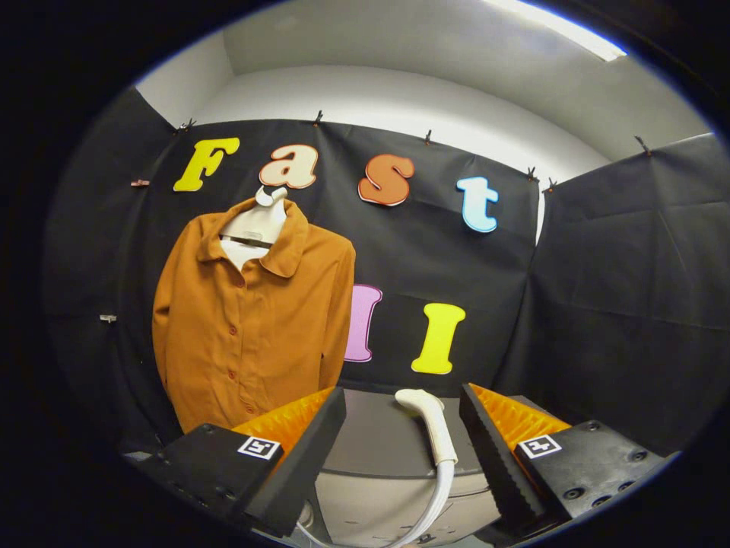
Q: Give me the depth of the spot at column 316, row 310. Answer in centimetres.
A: Close to 43.3 centimetres.
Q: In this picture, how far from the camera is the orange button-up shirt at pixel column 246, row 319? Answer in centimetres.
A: Roughly 41.8 centimetres.
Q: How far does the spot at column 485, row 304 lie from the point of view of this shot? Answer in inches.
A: About 35.0 inches.
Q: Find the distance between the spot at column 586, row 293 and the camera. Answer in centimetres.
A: It's 58.2 centimetres away.
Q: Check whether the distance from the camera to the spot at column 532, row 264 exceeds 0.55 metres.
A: yes
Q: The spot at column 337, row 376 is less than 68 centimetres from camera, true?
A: yes
